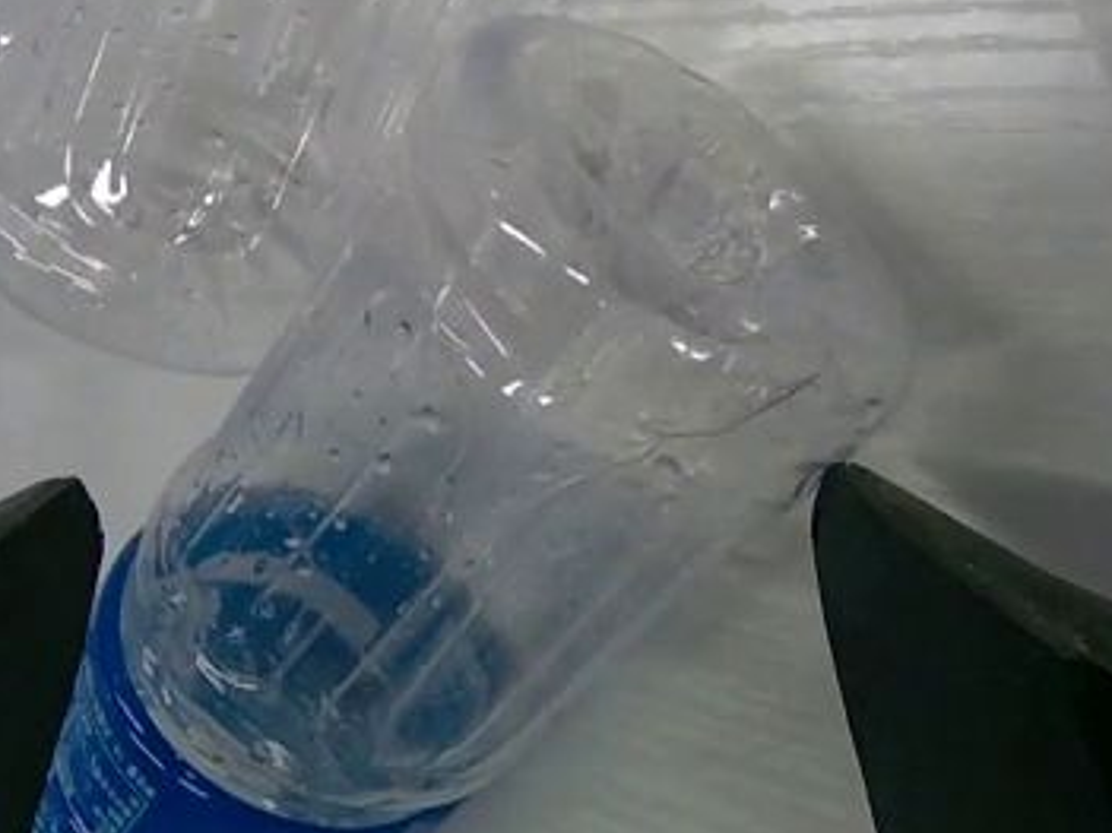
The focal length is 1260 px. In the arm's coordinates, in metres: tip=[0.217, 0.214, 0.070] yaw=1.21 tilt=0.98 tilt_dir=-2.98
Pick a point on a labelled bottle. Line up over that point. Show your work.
Labelled bottle: at (277, 701)
Going straight down, the gripper lands at: (656, 452)
Error right in the image ≈ -0.030 m
Error up in the image ≈ -0.030 m
Image right, in the arm's axes = (cos(yaw), sin(yaw)) = (cos(1.21), sin(1.21)) = (0.353, 0.936)
Image up, in the arm's axes = (-sin(yaw), cos(yaw)) = (-0.936, 0.353)
Move = error right × image right + error up × image up = -0.030 × (0.353, 0.936) + (-0.030) × (-0.936, 0.353) = (0.017, -0.039) m
New position = tip + move = (0.217, 0.214) + (0.017, -0.039) = (0.234, 0.175) m
Distance to move = √(0.017² + (-0.039)²) = 0.043 m
Lined up before moving (within 0.02 m)? 0.043 ≥ 0.02, so no
